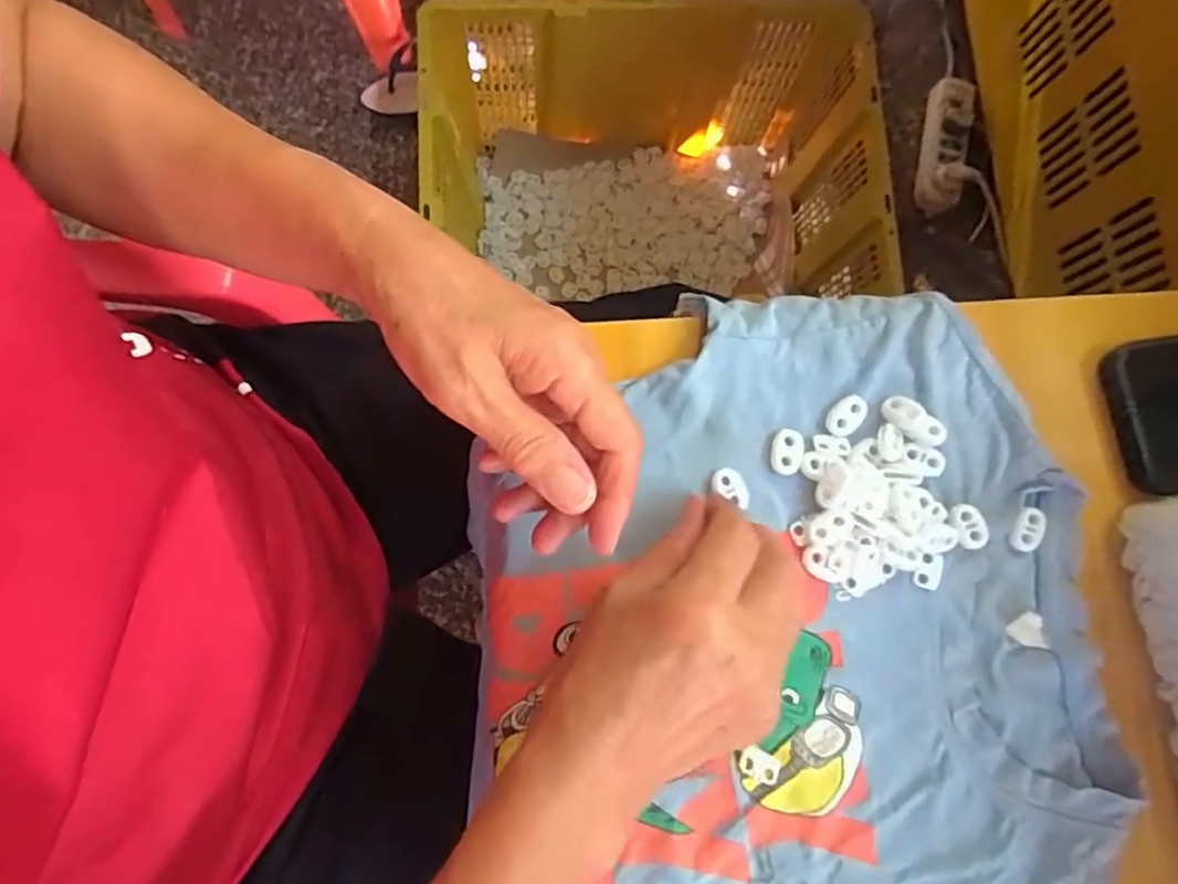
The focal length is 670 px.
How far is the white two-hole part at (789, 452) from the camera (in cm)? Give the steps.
Opposite edges: (786, 428), (786, 475)
True size ≈ 2.4 cm
Apparent size = 475 − 428 = 47 px
Depth = focal length × true size ÷ apparent size = 670 × 2.4 ÷ 47 = 34.2 cm
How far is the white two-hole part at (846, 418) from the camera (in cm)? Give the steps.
Opposite edges: (829, 433), (863, 399)
True size ≈ 2.5 cm
Apparent size = √((863 − 829)² + (433 − 399)²) = 48 px
Depth = focal length × true size ÷ apparent size = 670 × 2.5 ÷ 48 = 34.9 cm
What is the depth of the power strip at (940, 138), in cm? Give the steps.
Opposite edges: (953, 76), (932, 217)
True size ≈ 20.1 cm
Apparent size = √((953 − 932)² + (217 − 76)²) = 143 px
Depth = focal length × true size ÷ apparent size = 670 × 20.1 ÷ 143 = 94.2 cm
